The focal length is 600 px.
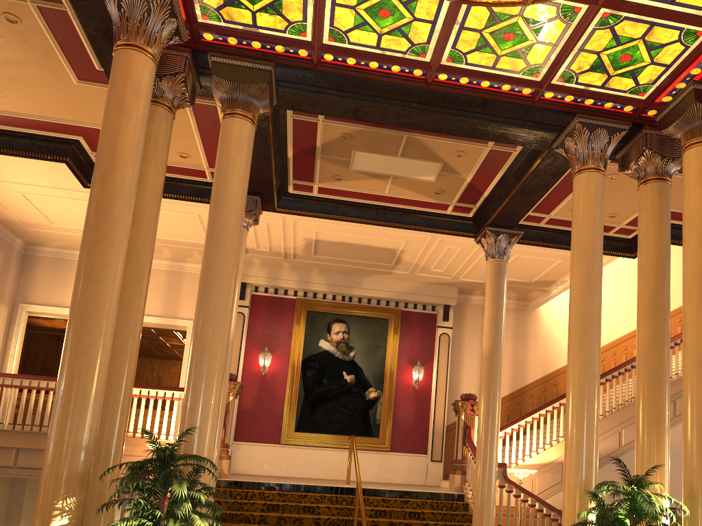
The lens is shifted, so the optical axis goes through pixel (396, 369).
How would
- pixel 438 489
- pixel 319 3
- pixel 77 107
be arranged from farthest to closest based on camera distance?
pixel 438 489, pixel 77 107, pixel 319 3

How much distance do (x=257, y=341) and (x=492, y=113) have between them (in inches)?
336

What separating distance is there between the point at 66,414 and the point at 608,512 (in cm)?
459

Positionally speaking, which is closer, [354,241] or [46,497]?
[46,497]

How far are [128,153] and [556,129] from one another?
468 centimetres

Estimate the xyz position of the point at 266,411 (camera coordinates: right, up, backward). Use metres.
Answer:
(-3.00, -0.97, -13.66)

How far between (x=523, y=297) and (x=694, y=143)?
8930mm

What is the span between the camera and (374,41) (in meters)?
6.10

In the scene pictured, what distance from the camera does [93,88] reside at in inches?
285

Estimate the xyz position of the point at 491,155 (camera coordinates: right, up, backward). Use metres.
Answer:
(1.24, 2.93, -8.19)

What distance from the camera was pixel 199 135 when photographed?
8.16 meters

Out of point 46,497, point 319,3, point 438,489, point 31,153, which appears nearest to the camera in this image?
point 46,497

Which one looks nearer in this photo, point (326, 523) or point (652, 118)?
point (652, 118)

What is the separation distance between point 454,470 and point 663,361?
490 centimetres

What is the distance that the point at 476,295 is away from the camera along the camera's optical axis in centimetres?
1510

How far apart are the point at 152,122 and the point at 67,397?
2.98 metres

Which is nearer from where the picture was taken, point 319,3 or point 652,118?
point 319,3

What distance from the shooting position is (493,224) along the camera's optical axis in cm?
972

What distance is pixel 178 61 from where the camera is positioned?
595 cm

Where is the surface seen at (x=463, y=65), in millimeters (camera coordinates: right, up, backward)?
(651, 3252, -6377)

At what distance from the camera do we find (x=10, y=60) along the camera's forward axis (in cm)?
682

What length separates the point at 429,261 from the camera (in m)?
12.8

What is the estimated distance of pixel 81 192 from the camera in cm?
1044
